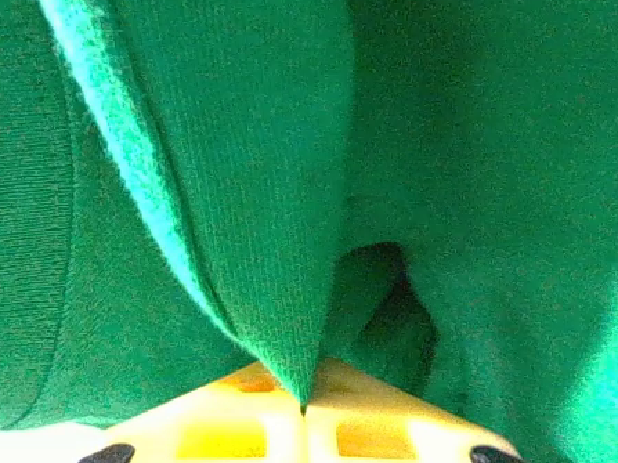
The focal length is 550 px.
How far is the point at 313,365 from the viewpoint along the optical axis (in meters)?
0.079

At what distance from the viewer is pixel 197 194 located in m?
0.064

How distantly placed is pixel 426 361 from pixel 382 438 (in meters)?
0.041

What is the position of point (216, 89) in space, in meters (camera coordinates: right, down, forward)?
(-0.011, -0.016, 0.061)

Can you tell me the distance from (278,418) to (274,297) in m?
0.016

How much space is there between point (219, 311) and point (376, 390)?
0.088ft

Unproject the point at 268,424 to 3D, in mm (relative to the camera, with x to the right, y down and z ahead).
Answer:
(-5, 25, 72)

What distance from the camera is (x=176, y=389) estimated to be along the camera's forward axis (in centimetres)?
9.6

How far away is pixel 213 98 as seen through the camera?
61 millimetres

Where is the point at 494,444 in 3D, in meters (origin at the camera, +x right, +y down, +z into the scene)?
(0.022, 0.025, 0.067)

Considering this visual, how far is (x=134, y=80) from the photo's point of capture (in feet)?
0.185

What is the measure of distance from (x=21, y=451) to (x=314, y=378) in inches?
6.04

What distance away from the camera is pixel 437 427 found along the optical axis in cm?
7.1

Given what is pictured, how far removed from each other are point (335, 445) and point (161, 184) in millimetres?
37

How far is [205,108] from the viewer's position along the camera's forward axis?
0.200 feet

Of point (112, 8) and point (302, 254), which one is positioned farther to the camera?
point (302, 254)

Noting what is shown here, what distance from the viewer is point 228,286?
7.0 cm

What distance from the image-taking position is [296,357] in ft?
0.252
